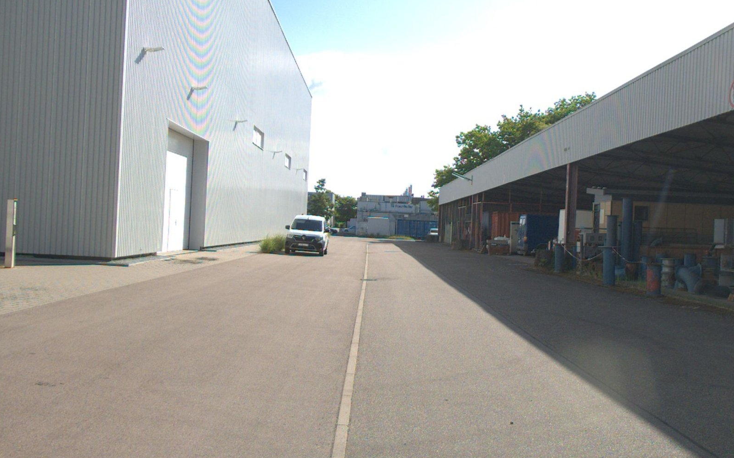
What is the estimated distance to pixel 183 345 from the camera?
8.84 metres

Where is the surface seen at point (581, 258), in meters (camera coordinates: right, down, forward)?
(7.46, 0.99, 25.66)

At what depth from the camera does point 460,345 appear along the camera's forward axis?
9775mm

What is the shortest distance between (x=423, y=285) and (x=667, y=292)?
6.22 meters

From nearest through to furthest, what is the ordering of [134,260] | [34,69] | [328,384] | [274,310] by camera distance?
[328,384] → [274,310] → [34,69] → [134,260]

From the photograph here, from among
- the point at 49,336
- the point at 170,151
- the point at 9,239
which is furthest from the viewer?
the point at 170,151

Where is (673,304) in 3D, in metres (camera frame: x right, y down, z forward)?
(6.55, 1.54, 15.68)

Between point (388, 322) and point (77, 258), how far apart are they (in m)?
12.1

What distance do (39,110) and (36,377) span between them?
1579 cm

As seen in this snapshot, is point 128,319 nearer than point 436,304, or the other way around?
point 128,319

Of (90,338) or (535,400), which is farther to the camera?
(90,338)

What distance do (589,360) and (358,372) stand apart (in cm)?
282

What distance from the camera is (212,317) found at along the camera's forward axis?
1145 cm

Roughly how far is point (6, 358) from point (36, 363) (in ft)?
0.99

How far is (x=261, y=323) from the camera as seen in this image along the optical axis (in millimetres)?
11066

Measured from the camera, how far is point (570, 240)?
27938 mm

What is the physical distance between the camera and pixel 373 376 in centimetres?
783

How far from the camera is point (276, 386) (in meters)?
7.02

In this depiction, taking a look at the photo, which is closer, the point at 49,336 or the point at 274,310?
the point at 49,336

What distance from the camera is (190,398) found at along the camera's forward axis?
21.1ft

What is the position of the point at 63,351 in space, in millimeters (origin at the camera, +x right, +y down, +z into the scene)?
(-3165, 1220, 7929)

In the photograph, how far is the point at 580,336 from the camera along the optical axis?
1070cm

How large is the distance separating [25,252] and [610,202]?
20716mm
